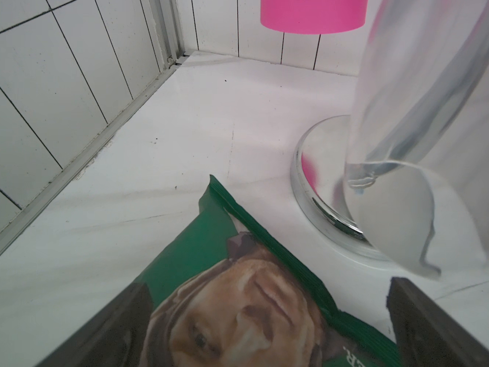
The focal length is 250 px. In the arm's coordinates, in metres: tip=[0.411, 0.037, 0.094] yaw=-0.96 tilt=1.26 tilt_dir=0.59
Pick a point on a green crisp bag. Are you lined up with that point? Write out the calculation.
Green crisp bag: pixel (245, 310)
Going straight down, the gripper lands at: (253, 313)
Gap right in the image ≈ -0.004 m
Gap up in the image ≈ 0.001 m
Image right, in the arm's axes = (cos(yaw), sin(yaw)) = (cos(-0.96), sin(-0.96)) = (0.574, -0.819)
Image up, in the arm's axes = (-sin(yaw), cos(yaw)) = (0.819, 0.574)
Move = gap right · image right + gap up · image up = -0.004 · (0.574, -0.819) + 0.001 · (0.819, 0.574) = (-0.001, 0.004) m
Target = tip + move = (0.411, 0.037) + (-0.001, 0.004) = (0.410, 0.041) m
Distance to move = √((-0.001)² + 0.004²) = 0.004 m
Lined up (within 0.02 m)? 0.004 < 0.02, so yes
